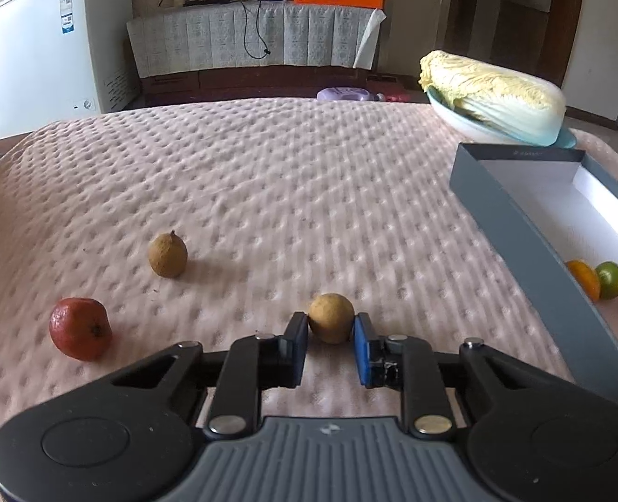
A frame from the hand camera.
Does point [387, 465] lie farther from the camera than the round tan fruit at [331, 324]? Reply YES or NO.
NO
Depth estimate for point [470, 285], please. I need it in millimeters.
200 mm
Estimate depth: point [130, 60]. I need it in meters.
1.521 m
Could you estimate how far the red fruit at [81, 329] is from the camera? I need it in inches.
5.7 in
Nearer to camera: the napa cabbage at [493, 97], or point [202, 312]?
Point [202, 312]
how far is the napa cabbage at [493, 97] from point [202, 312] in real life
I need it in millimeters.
375 mm
